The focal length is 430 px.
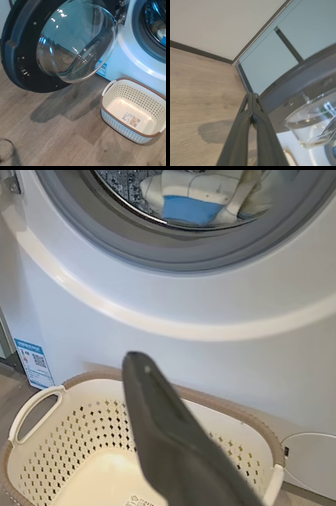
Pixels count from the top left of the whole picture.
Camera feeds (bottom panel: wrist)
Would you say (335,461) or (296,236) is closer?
(296,236)

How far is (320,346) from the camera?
430 millimetres

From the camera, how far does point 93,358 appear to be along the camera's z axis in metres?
0.601

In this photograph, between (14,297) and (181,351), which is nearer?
(181,351)

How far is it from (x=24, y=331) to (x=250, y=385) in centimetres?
34.6

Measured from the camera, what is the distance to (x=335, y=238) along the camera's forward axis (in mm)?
376

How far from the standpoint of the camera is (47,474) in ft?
1.823

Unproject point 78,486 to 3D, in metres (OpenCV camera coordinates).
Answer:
(-0.127, 0.213, 0.597)

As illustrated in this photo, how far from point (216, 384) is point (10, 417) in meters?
0.396

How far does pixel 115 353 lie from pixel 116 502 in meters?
0.199

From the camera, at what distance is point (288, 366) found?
0.460m

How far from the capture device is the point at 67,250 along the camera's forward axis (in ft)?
1.664

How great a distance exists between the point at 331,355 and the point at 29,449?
34.7 centimetres

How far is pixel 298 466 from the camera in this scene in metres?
0.549

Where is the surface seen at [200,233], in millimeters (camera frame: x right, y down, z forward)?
(34, -119, 503)

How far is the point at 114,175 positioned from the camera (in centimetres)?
53.1
